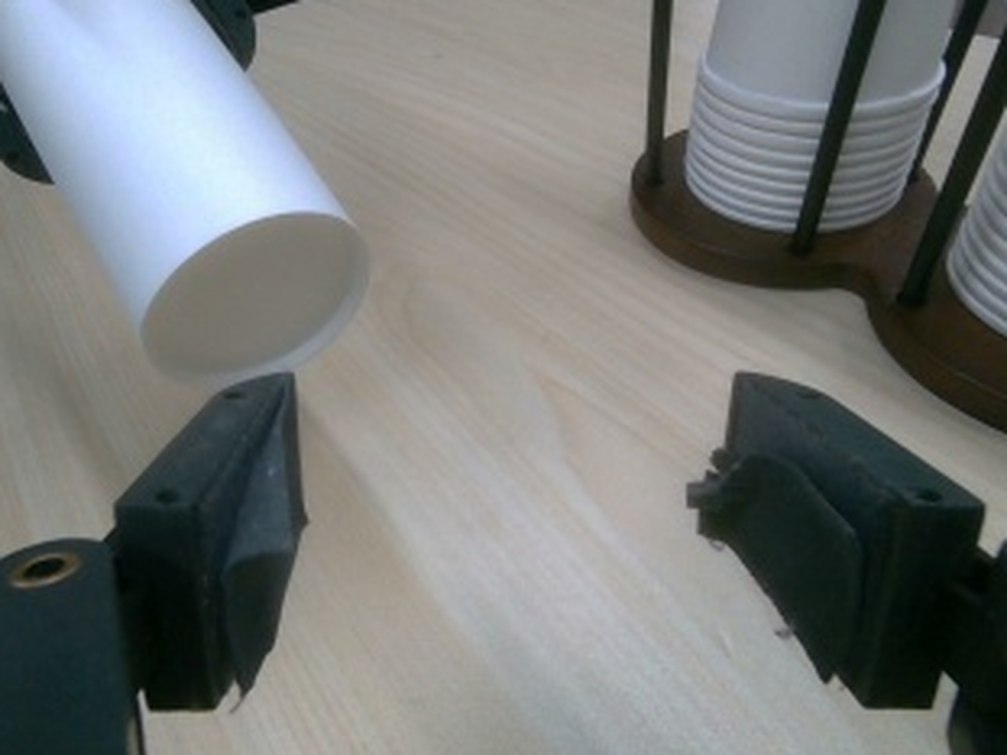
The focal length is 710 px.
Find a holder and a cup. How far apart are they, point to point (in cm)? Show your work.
Holder: pixel (801, 241), depth ~ 23.2 cm
Cup: pixel (176, 170), depth ~ 13.9 cm
Gap in the image plane ~ 17.1 cm
Depth gap = 23.2 - 13.9 = 9.3 cm
Straight-line distance = sqrt(gap in the image plane**2 + depth gap**2) = sqrt(17.1**2 + 9.3**2) = 19.5 cm
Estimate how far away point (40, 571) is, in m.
0.065
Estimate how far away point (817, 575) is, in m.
0.077
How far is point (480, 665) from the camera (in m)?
0.161
